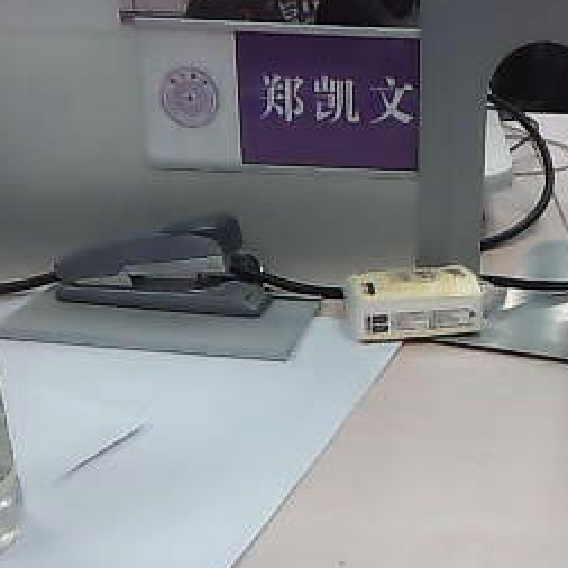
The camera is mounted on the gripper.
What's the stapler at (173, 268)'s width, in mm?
Probably around 50 mm.

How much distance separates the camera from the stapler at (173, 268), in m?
It's roughly 0.639 m from the lens.

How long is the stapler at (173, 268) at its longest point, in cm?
Approximately 11.3 cm.

